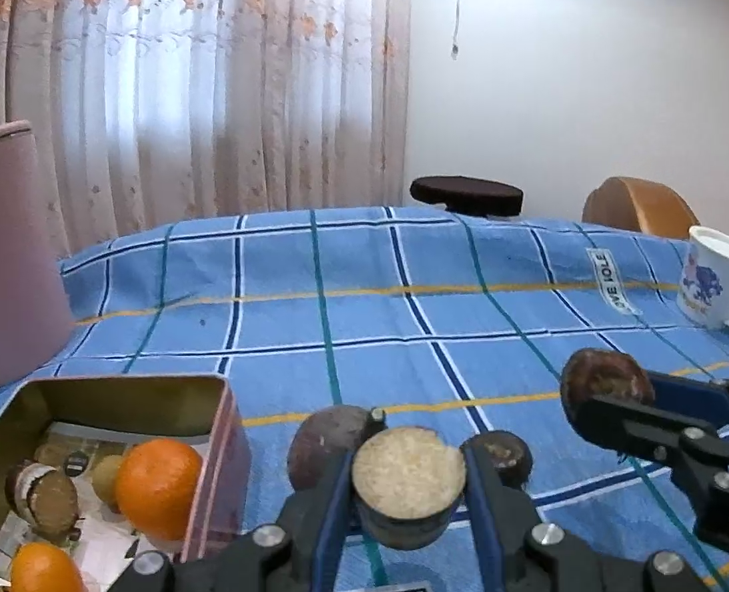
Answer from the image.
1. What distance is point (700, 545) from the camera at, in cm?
Approx. 12.2 centimetres
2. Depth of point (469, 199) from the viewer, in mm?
Approx. 1964 millimetres
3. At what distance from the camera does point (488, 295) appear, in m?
Approx. 0.377 metres
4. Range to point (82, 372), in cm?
Approx. 26.6 centimetres
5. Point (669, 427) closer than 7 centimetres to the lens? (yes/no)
No
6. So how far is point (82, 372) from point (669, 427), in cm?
Approx. 36.6 centimetres
